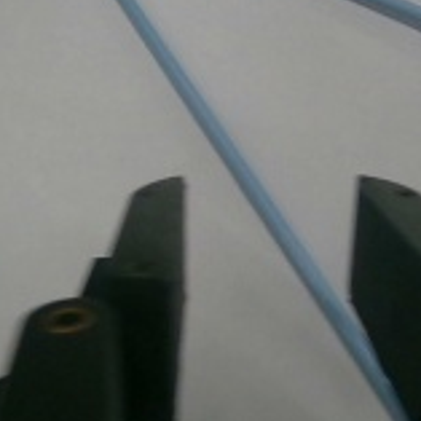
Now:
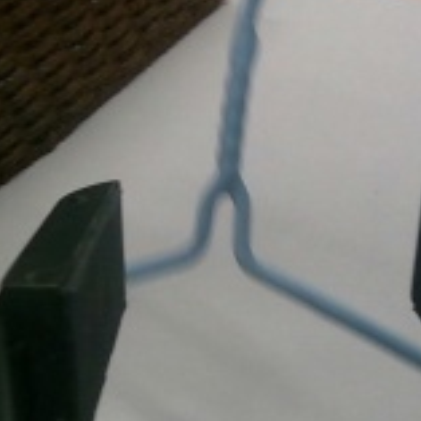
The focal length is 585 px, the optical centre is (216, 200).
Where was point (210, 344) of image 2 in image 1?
[199, 214]
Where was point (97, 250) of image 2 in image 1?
on the gripper
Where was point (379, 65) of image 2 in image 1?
out of view
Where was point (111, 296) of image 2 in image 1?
on the gripper
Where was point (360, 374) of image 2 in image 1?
out of view
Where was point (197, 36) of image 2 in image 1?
out of view
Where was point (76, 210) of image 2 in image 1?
on the gripper
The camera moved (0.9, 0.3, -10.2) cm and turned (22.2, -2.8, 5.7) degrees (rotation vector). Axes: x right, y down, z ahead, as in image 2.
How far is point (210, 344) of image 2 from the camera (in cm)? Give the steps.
Same point in image 1: (199, 214)
Lens distortion: small
Corrected for the turn = (199, 214) rotated by (-22.2, 2.8, -5.7) degrees = (241, 455)
Parallax in y = 455 − 344 = 111 px
Pixels from centre = 455 − 200 = 255 px
Depth = (focal length × move down − pixels from centre × move ahead) ÷ parallax = (585 × 0.3 − 255 × (-10.2)) ÷ 111 = (175.5 − (-2601)) ÷ 111 = 2776.5 ÷ 111 = 25.0 cm
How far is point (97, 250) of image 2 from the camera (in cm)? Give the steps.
Same point in image 1: it moves with the camera, so can't triangulate
Estimated depth ≈ 8.3 cm
